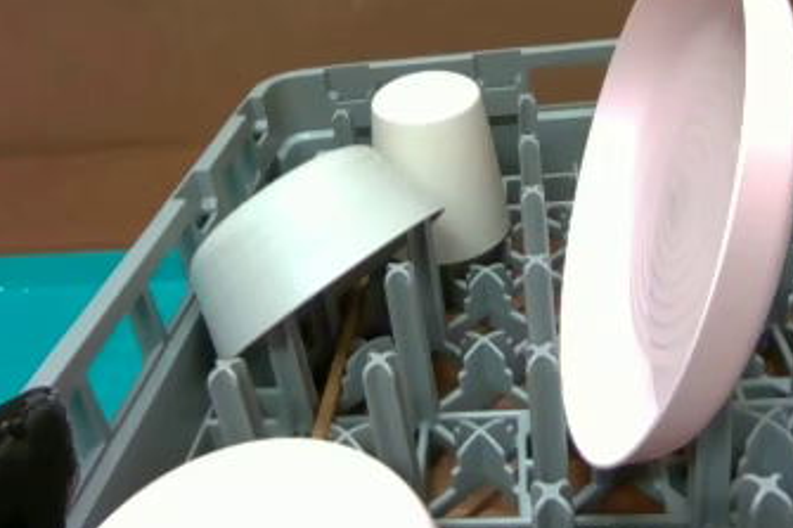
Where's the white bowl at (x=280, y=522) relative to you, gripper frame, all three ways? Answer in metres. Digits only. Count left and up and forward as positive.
(0.040, -0.095, 0.066)
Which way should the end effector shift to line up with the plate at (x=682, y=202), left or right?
right
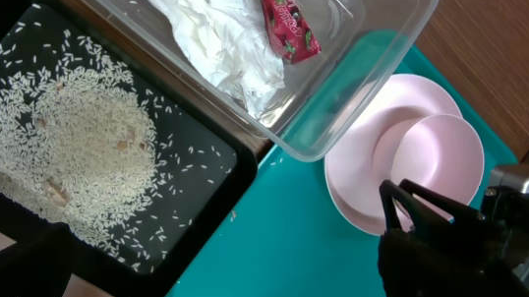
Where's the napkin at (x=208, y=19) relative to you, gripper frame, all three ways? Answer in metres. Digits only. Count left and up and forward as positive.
(0.018, 0.033, 0.234)
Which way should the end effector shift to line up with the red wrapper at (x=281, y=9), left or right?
right
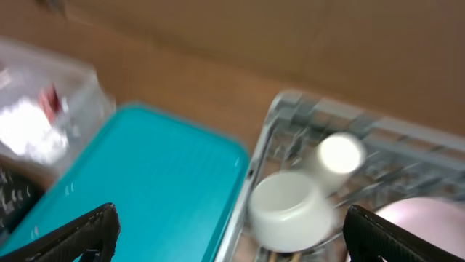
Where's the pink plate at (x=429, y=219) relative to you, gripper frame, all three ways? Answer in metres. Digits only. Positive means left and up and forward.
(-0.230, -0.136, 0.134)
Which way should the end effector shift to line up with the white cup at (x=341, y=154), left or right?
right
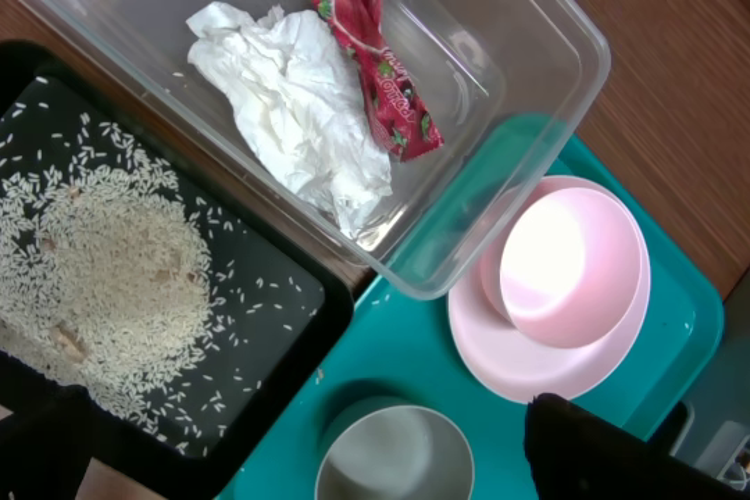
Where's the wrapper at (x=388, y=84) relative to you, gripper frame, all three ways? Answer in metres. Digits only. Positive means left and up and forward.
(-0.047, 0.042, 0.228)
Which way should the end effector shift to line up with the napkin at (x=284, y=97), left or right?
left
